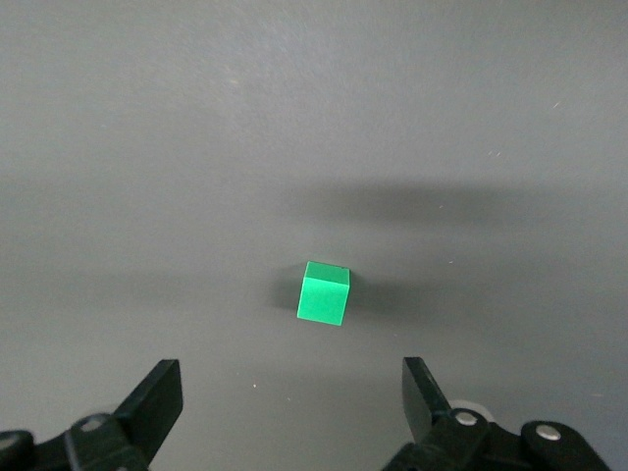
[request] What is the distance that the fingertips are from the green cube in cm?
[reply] approximately 12.0 centimeters
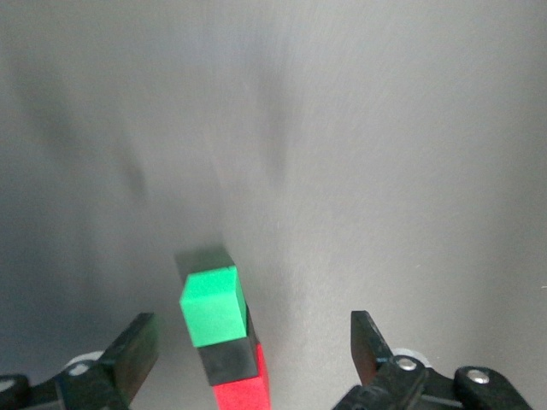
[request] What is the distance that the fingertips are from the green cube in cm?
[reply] approximately 5.0 centimeters
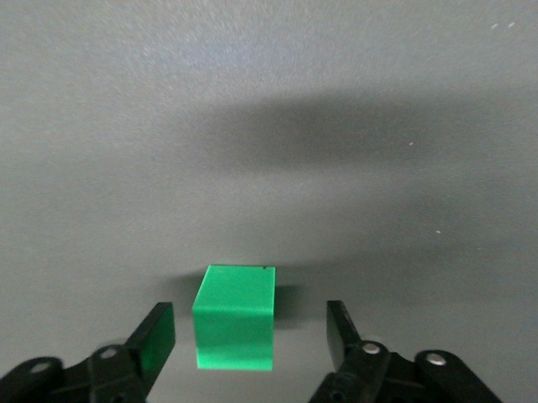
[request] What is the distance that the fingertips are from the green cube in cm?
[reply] approximately 3.4 centimeters
